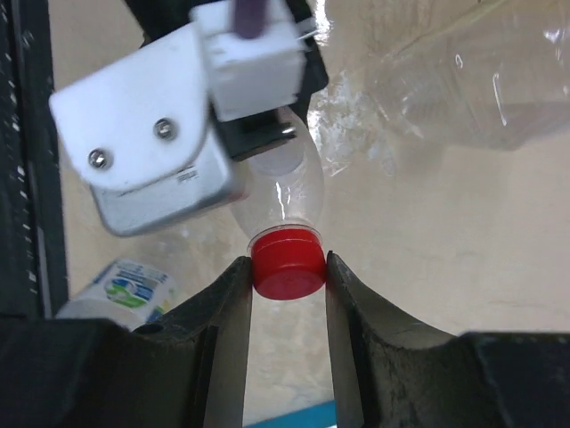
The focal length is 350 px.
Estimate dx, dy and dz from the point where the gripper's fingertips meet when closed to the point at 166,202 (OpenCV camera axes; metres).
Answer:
(-0.032, -0.022, -0.055)

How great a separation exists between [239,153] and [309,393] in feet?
1.39

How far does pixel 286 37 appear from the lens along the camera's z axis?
6.5 centimetres

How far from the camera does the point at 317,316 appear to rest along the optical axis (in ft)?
1.34

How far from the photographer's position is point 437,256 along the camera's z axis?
39.8 cm

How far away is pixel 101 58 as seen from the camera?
0.32 m

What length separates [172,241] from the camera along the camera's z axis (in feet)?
1.22

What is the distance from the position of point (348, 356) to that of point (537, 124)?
0.17 m

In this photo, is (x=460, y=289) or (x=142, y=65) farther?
(x=460, y=289)

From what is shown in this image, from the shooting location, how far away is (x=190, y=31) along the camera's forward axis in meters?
0.08

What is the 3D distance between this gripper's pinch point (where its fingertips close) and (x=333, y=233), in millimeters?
237

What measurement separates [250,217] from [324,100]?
22.4cm

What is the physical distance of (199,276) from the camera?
38.6cm

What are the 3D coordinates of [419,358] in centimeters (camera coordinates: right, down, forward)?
(1.7, 1.8, 4.6)

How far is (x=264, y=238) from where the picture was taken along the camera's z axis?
0.15 meters

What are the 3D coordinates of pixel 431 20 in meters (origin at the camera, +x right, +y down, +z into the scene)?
(0.132, -0.187, 0.327)

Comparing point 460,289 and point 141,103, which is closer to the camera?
point 141,103

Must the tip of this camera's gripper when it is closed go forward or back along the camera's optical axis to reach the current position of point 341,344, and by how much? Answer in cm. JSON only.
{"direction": "back", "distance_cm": 5.3}

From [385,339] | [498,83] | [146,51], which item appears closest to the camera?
[385,339]

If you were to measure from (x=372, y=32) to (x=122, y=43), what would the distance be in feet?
0.76

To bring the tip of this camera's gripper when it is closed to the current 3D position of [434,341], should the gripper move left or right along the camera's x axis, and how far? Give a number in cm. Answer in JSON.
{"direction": "right", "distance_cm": 1.8}

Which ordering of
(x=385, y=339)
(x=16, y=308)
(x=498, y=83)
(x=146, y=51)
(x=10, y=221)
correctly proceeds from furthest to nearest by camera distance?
(x=16, y=308)
(x=10, y=221)
(x=498, y=83)
(x=146, y=51)
(x=385, y=339)

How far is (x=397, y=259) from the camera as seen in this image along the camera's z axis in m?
0.40

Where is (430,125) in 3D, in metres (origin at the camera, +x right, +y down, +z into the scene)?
(0.106, -0.072, 0.266)

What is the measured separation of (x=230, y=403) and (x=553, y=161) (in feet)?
1.40

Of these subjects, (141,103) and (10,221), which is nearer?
(141,103)

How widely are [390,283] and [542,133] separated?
0.825 ft
